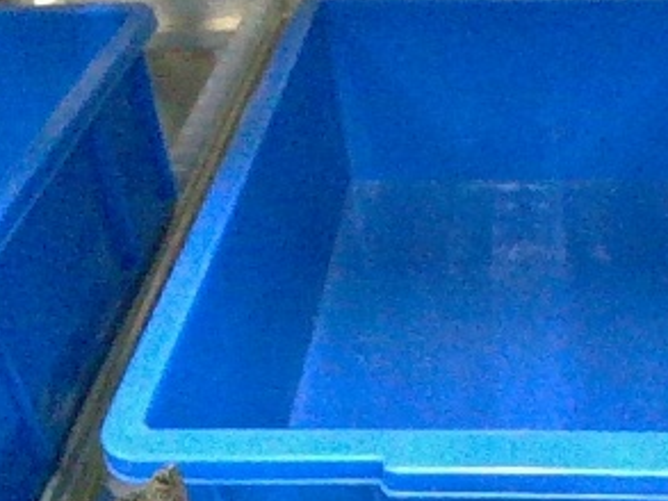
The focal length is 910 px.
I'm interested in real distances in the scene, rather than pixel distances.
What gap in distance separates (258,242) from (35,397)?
16.3 cm

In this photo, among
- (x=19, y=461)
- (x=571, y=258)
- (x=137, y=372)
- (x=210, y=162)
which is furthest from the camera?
(x=210, y=162)

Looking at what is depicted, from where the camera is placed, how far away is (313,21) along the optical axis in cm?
71.2

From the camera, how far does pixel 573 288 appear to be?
67.2 centimetres

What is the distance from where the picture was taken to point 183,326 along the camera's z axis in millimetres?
421

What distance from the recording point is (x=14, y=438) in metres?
0.537

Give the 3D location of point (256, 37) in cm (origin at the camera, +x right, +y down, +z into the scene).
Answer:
(-8.7, -25.0, 111.6)

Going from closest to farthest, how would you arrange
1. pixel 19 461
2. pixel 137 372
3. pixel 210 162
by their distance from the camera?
pixel 137 372
pixel 19 461
pixel 210 162

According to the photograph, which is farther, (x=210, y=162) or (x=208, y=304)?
(x=210, y=162)

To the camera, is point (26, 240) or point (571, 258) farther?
point (571, 258)

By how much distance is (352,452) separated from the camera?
350mm

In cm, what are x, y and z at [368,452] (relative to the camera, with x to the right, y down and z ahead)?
(1.3, 7.8, 34.8)

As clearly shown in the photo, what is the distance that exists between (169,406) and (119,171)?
34.4 cm

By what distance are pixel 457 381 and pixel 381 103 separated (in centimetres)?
27.1

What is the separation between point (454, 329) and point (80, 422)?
25.7cm

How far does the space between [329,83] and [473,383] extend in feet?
0.934

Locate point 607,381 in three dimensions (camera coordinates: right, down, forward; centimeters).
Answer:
(18.4, 8.8, 58.8)

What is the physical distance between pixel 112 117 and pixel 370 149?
0.703 feet

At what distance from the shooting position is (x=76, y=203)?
0.633 metres

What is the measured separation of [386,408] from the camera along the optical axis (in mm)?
591

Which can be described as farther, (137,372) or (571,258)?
(571,258)

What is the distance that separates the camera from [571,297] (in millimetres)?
665

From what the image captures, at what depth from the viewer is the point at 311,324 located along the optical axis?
65.9cm
